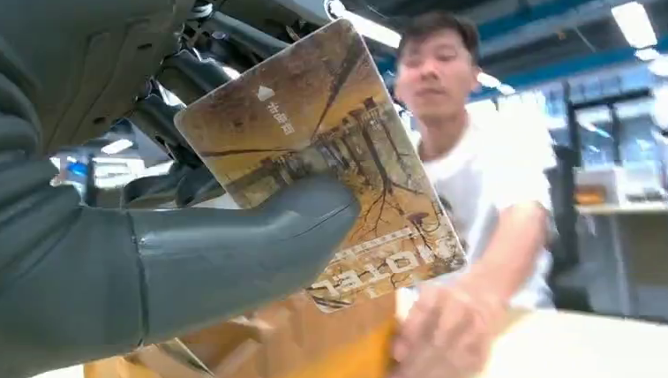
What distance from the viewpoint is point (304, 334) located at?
0.23 m

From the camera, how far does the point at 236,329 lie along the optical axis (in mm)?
216

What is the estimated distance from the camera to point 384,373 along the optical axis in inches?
11.45

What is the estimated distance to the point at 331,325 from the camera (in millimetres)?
251

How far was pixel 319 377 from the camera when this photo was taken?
0.799 feet

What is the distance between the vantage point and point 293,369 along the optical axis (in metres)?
0.23

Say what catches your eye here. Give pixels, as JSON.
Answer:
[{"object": "brown hotel card", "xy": [326, 145]}]

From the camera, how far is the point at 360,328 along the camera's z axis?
0.889 feet

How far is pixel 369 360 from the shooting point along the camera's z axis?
0.911 ft
